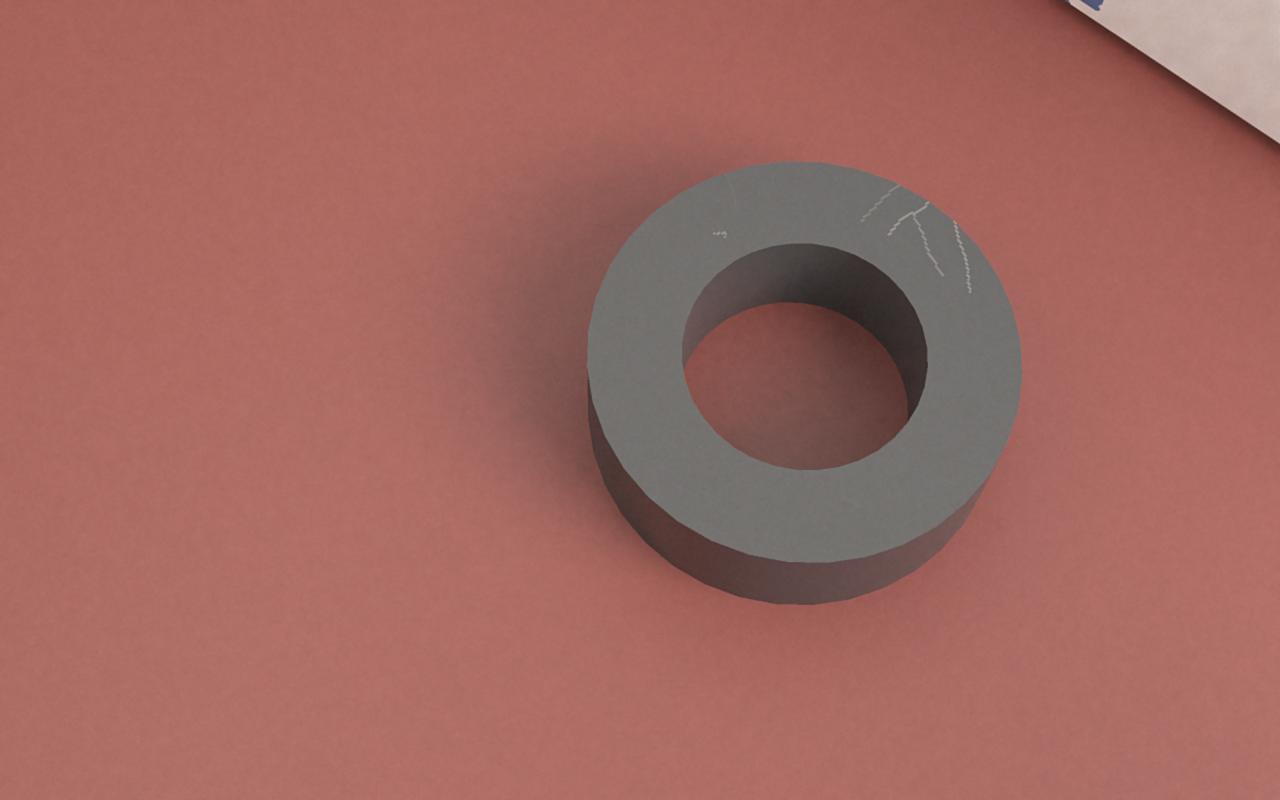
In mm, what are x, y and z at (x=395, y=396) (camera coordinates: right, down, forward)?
(-34, 0, 287)

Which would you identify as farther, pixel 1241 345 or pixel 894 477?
pixel 1241 345

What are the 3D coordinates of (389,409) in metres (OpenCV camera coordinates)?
(-0.034, 0.001, 0.286)

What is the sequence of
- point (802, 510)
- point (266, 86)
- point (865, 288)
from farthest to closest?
point (266, 86), point (865, 288), point (802, 510)

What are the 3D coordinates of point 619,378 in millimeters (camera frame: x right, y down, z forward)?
(-3, -3, 268)

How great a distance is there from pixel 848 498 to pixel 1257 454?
0.063 m

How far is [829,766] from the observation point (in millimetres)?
269

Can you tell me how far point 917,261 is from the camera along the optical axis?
0.275 metres

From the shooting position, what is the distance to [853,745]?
0.270 meters

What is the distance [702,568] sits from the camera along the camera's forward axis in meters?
0.272

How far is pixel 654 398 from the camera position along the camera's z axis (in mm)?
267

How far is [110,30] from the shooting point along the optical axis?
0.308 metres

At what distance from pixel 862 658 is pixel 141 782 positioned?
95 millimetres

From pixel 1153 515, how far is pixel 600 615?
7.6cm

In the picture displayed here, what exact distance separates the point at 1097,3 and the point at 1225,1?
0.078ft

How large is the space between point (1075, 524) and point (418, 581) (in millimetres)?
89

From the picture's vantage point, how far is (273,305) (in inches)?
11.49

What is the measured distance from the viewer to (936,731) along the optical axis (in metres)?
0.271

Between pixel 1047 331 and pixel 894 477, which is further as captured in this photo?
pixel 1047 331

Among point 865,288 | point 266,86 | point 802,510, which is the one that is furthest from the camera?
point 266,86

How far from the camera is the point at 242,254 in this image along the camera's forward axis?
0.967 ft

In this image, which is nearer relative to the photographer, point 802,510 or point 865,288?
point 802,510

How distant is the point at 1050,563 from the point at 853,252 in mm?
50
